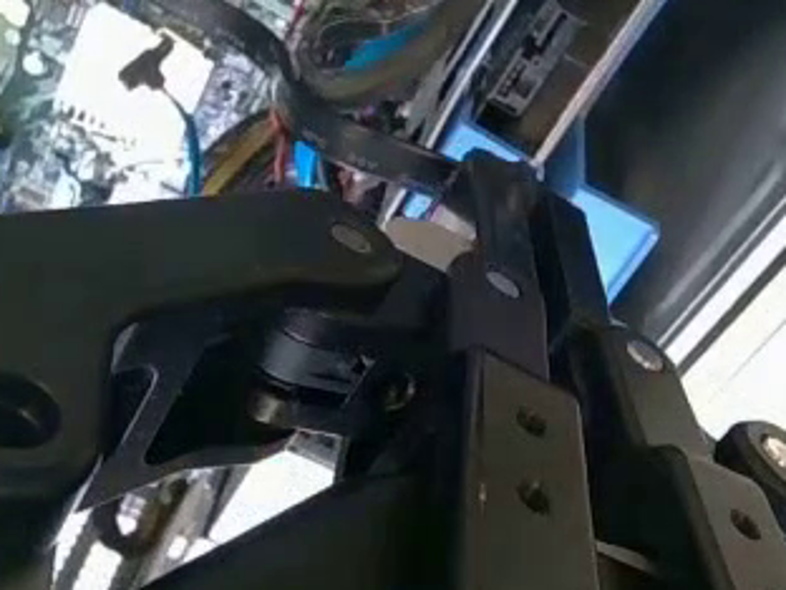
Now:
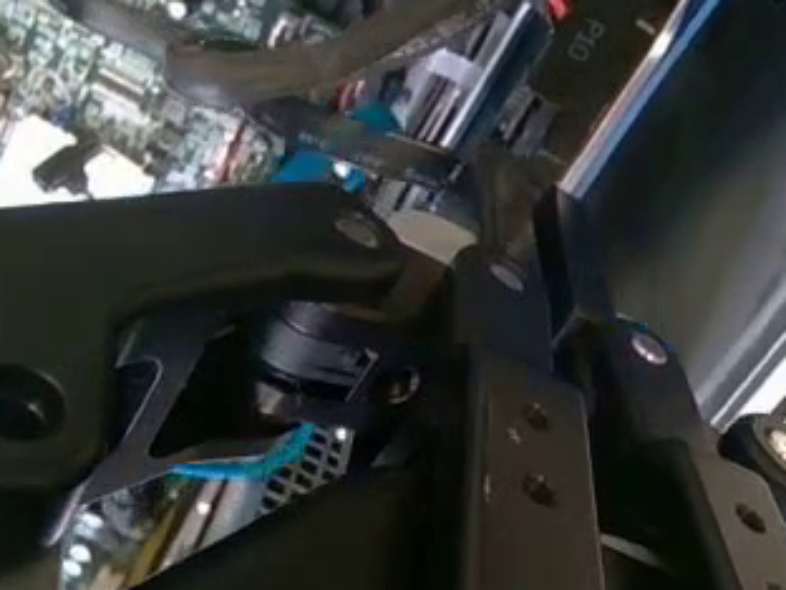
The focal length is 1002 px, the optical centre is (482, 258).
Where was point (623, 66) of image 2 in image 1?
out of view
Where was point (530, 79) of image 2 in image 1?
out of view
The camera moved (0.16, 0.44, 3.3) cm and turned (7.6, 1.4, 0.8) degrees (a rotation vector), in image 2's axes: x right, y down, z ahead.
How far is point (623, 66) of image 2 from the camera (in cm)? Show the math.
Same point in image 1: out of view, so can't triangulate
Depth ≈ 16.5 cm
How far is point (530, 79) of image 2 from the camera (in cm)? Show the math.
Same point in image 1: out of view, so can't triangulate
Depth ≈ 16.5 cm
